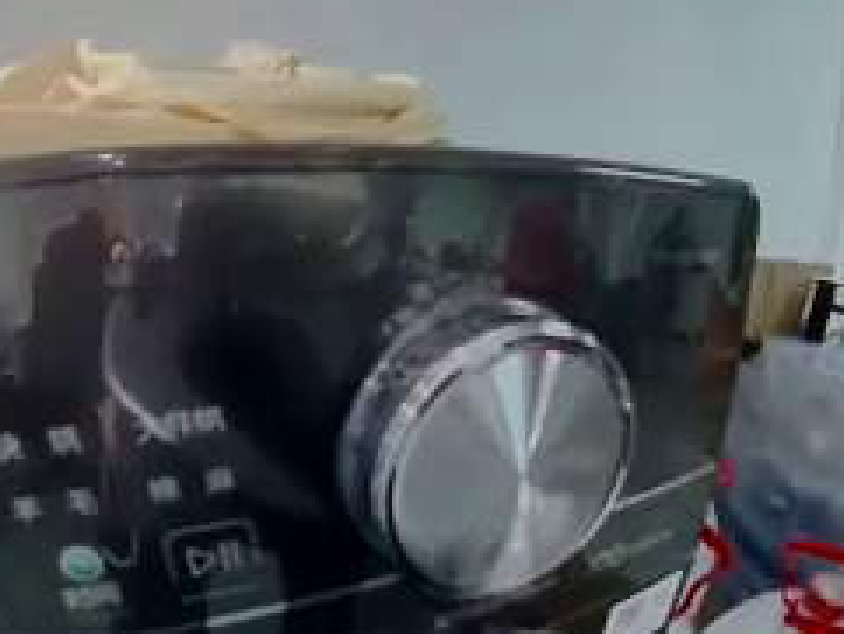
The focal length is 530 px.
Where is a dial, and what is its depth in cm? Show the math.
Position in the image: (488, 453)
Endpoints: (414, 575), (555, 316)
Span in the image = √((555 − 414)² + (575 − 316)²) = 295 px
Actual span ≈ 6.3 cm
Depth = focal length × actual span / span in the image = 530 × 6.3 / 295 = 11.3 cm
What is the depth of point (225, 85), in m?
0.220
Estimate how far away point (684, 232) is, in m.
0.129
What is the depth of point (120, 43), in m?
0.602
